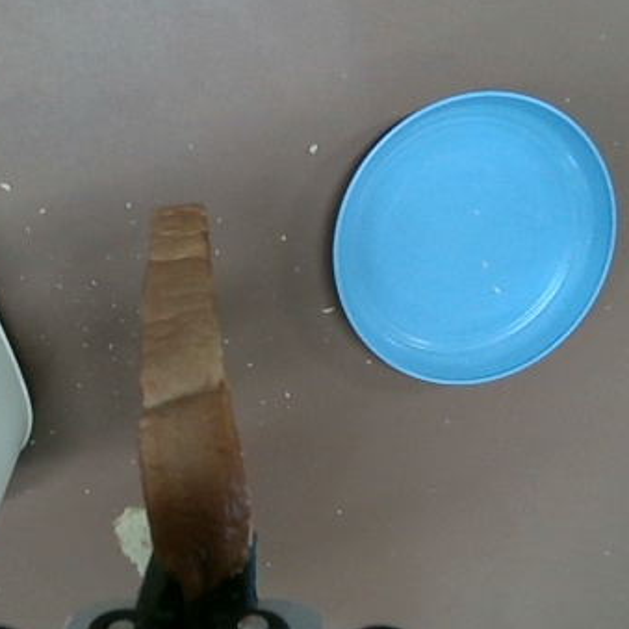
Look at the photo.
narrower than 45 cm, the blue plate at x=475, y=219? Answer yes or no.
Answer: Yes.
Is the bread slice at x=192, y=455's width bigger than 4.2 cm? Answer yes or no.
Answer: No.
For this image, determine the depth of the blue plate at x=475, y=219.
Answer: About 491 mm.
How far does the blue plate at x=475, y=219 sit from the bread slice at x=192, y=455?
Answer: About 403 mm.
